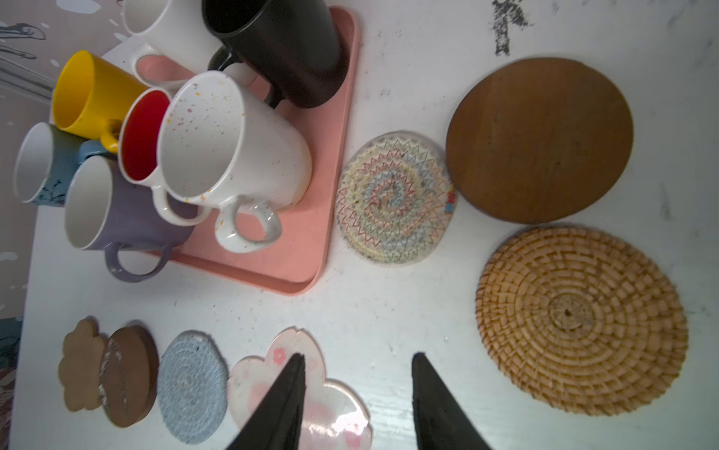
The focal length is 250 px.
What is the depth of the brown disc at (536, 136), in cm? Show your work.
Real span ≈ 10.8 cm
Edges: (502, 67), (574, 212)
Span in the image = √((574 − 502)² + (212 − 67)²) = 162 px
Distance from the camera = focal length × real span / span in the image = 250 × 10.8 / 162 = 16.7 cm
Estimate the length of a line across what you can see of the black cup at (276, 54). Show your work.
Real span ≈ 11.2 cm
Edges: (215, 54), (347, 54)
Span in the image = 347 − 215 = 132 px
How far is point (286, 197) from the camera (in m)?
0.218
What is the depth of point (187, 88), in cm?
18.9
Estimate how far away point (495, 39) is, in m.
0.201
